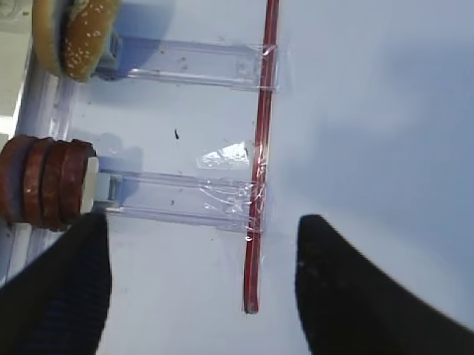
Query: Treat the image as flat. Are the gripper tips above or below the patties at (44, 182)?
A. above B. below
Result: B.
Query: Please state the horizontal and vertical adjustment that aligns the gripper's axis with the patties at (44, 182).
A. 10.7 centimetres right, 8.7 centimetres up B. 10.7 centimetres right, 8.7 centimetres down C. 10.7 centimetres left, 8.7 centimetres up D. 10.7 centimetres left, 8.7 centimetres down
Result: D.
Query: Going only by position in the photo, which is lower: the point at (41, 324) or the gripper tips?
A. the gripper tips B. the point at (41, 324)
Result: B.
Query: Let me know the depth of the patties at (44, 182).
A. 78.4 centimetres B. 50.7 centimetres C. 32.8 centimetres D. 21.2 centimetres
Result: C.
